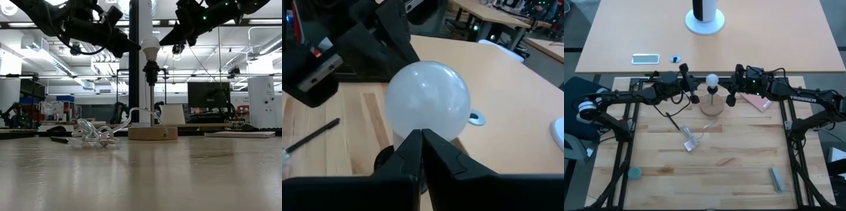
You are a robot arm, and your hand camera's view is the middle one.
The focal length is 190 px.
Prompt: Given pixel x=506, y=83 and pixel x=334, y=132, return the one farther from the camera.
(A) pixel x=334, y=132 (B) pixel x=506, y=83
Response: B

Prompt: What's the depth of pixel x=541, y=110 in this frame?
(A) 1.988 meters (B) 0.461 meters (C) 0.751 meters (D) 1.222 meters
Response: C

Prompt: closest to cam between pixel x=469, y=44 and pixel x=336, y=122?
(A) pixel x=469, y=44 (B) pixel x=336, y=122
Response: B

